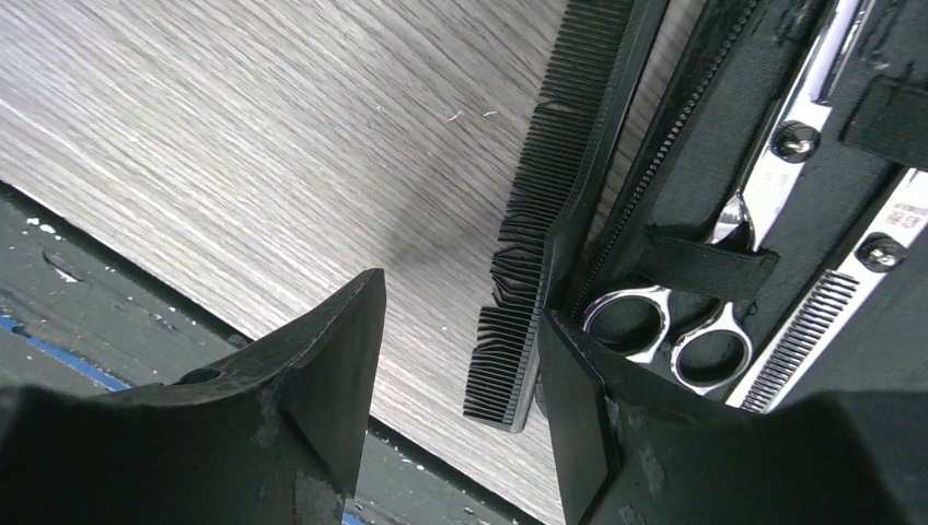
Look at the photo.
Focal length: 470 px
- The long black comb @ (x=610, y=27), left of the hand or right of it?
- right
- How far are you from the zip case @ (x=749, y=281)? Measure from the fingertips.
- 3.3 in
